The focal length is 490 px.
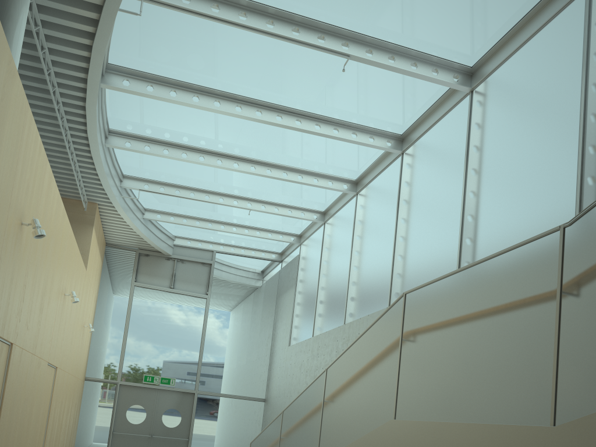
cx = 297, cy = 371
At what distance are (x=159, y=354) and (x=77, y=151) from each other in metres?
6.06

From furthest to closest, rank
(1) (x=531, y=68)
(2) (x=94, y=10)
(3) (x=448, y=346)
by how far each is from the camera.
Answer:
(1) (x=531, y=68) → (2) (x=94, y=10) → (3) (x=448, y=346)

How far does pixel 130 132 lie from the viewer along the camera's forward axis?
810cm

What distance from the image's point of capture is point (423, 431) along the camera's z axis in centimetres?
337

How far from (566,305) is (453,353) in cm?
88

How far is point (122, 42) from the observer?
5990 millimetres

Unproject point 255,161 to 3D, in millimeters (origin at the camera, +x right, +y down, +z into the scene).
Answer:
(-763, -3744, 8816)

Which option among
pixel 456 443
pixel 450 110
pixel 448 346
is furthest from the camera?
pixel 450 110

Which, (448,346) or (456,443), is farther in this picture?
(448,346)

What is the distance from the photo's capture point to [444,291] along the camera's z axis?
3388 mm

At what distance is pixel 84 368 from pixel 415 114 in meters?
9.05

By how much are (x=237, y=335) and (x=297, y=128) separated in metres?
7.17

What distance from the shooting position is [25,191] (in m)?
4.70

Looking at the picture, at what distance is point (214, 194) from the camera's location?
33.9ft

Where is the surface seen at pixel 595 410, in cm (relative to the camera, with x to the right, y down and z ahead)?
(130, 17, 216)

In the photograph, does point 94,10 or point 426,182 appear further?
point 426,182

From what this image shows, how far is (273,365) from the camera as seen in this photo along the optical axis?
1354 cm

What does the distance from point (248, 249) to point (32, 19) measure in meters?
9.24

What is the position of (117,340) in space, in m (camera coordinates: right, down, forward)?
(-4.66, -0.79, 12.75)

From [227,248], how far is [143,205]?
3026 millimetres

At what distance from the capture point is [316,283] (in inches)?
436

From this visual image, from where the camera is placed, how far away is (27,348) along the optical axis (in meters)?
5.69

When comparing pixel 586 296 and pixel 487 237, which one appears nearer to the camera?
pixel 586 296
